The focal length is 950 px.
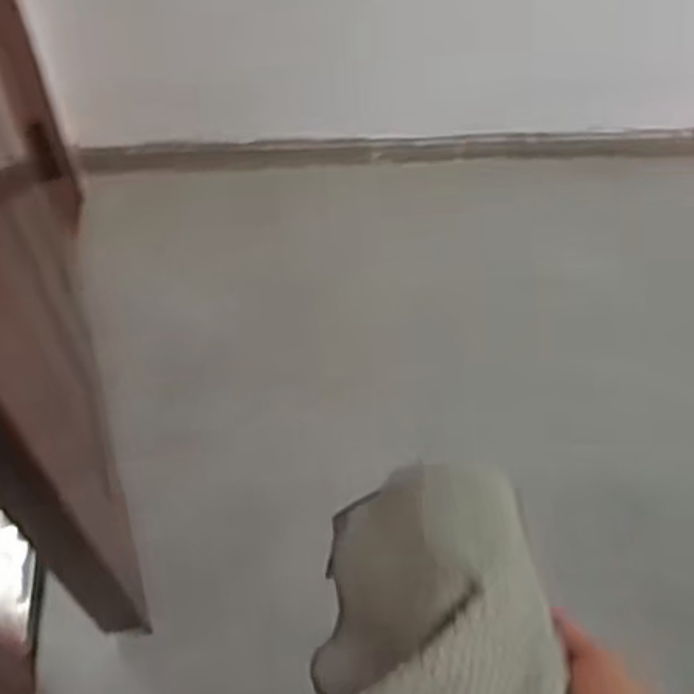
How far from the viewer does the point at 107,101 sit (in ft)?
4.937

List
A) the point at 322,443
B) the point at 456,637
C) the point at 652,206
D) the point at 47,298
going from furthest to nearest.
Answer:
the point at 652,206 > the point at 322,443 > the point at 47,298 > the point at 456,637

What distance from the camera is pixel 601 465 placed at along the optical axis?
5.071 ft

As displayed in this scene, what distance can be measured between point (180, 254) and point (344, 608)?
1.005 metres

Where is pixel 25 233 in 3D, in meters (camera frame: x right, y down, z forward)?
(-0.424, -0.150, 1.239)

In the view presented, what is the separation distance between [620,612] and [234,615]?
62.4 centimetres

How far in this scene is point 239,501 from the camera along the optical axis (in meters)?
1.556

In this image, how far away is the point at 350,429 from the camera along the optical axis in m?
1.568

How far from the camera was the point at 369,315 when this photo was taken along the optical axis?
5.039ft

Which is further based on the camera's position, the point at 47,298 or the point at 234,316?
the point at 234,316

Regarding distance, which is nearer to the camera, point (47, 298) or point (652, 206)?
point (47, 298)

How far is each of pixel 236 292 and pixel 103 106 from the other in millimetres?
365

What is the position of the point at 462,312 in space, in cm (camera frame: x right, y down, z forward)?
(18.5, -5.6, 154.4)

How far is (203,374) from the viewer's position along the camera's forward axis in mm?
1520

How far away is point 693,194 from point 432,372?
2.060 feet

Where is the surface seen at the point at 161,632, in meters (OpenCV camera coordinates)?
(-0.297, 0.459, 1.503)

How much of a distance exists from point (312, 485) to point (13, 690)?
55.1 centimetres

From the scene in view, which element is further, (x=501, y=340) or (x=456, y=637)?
(x=501, y=340)

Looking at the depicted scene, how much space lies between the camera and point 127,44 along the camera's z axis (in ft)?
4.705

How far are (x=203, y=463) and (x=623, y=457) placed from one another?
26.53 inches

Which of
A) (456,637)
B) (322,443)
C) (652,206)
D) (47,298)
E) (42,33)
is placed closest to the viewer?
(456,637)

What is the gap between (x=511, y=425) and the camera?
154.9 centimetres

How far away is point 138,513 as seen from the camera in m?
1.512
